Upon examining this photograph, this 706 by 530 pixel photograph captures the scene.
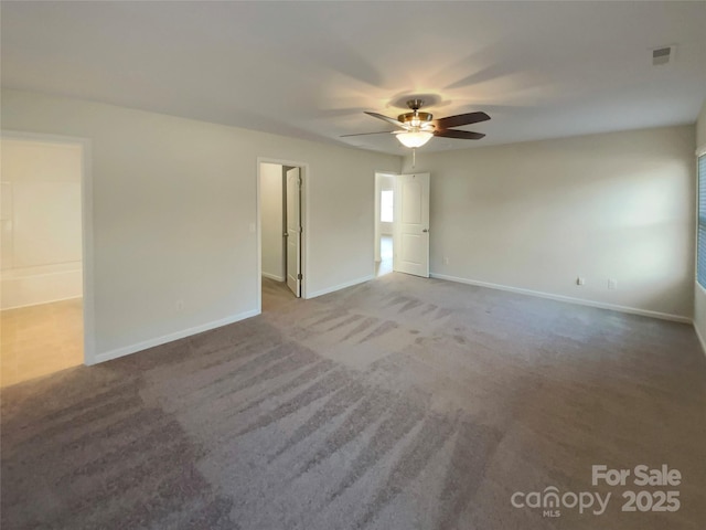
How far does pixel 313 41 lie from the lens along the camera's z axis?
2.05m

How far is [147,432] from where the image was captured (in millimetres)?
2293

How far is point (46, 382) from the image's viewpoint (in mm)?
2930

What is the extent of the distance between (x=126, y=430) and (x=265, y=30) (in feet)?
8.66

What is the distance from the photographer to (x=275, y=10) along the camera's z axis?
174cm

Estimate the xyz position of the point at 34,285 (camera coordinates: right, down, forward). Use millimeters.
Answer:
(-4702, 302, 5137)

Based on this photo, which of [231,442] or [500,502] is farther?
[231,442]

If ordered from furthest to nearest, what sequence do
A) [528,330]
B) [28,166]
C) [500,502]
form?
[28,166]
[528,330]
[500,502]

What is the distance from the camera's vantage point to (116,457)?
6.77 feet

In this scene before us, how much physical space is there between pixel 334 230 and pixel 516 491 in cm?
451

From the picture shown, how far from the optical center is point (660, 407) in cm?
259

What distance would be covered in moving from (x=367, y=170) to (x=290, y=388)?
449 cm

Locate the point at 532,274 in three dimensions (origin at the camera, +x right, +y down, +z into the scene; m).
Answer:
(2.90, 0.15, 5.63)

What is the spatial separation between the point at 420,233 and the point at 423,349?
3647 mm

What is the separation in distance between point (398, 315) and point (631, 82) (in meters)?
3.26

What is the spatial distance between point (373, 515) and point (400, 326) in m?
2.64

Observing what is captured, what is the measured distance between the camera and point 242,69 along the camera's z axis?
2457 millimetres

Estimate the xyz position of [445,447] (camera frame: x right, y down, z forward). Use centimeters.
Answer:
(57, 113, 215)

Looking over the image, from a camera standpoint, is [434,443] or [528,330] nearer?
[434,443]

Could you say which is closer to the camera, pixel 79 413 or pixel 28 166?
pixel 79 413

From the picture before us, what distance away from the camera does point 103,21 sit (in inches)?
72.4

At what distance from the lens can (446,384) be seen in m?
2.90

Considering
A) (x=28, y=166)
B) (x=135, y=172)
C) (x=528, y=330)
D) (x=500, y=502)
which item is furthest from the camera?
(x=28, y=166)
